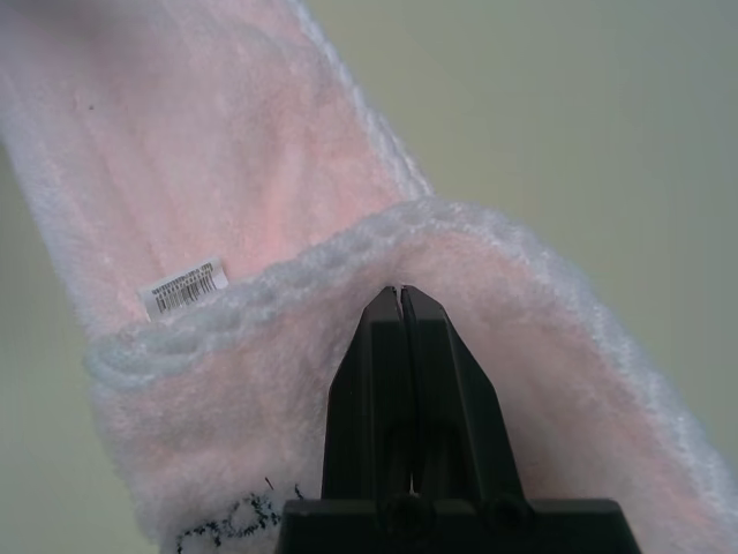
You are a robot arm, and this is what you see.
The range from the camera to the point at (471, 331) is 13.2 centimetres.
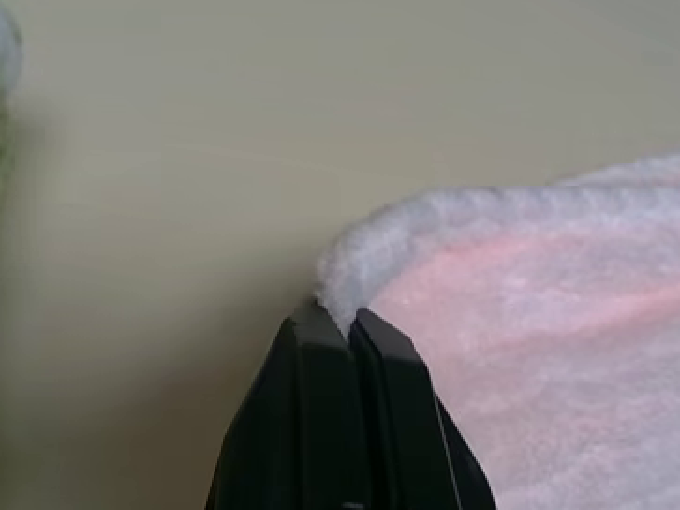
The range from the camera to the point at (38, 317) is 16.8 centimetres.
